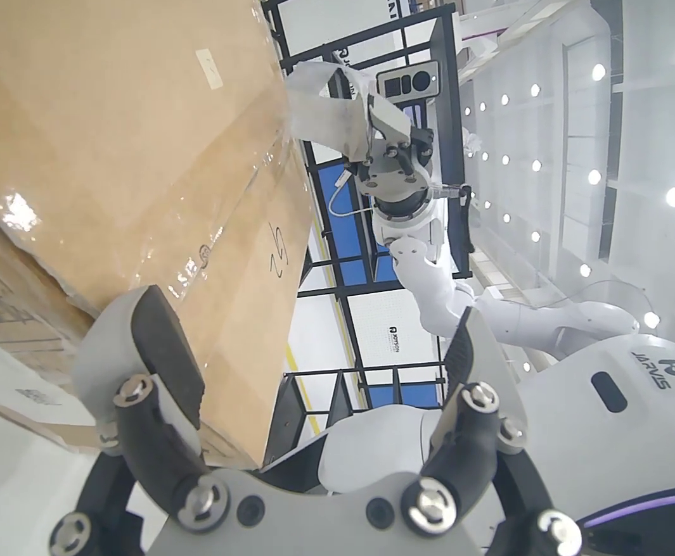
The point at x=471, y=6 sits 432.0 centimetres from the camera.
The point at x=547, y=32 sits 428.6 centimetres from the camera.
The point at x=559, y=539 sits 5.7 centimetres from the camera.
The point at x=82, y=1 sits 9.4 centimetres from the camera.
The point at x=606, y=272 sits 412.3 centimetres from the camera.
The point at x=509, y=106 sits 517.1 centimetres from the camera.
